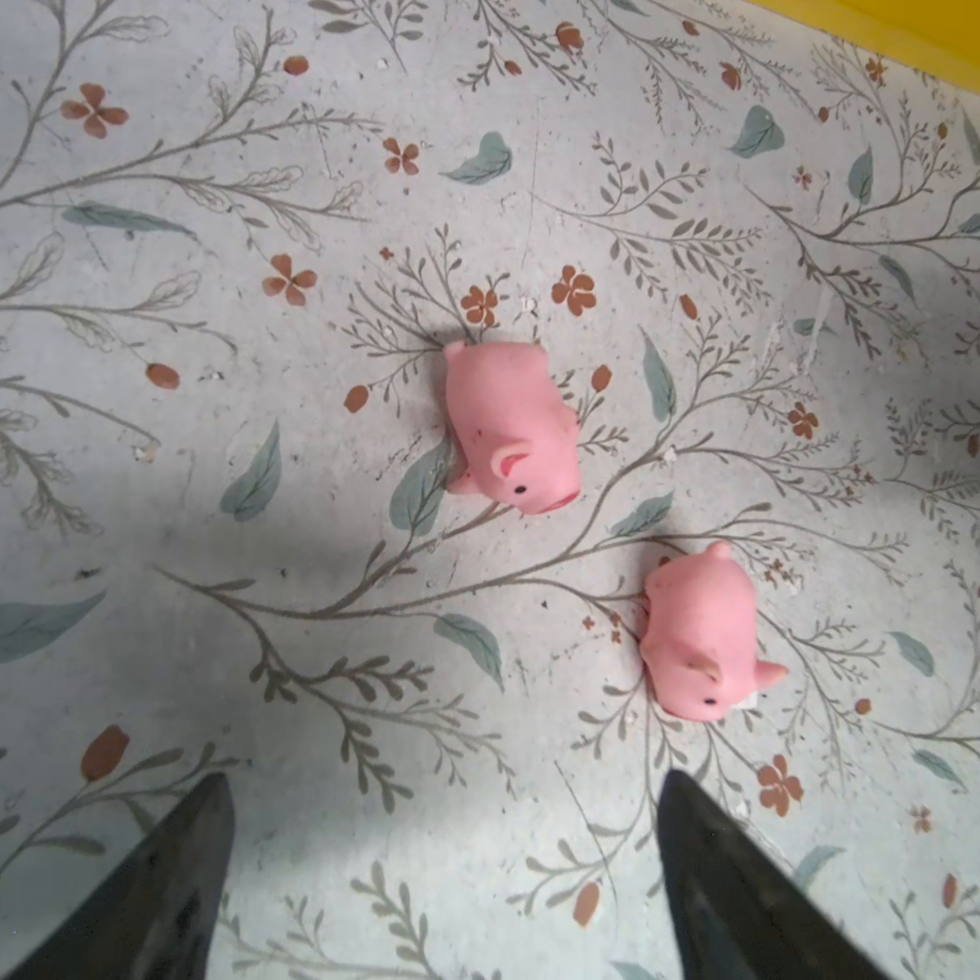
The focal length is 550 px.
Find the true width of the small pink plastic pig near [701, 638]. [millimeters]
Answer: Somewhere near 33 millimeters.
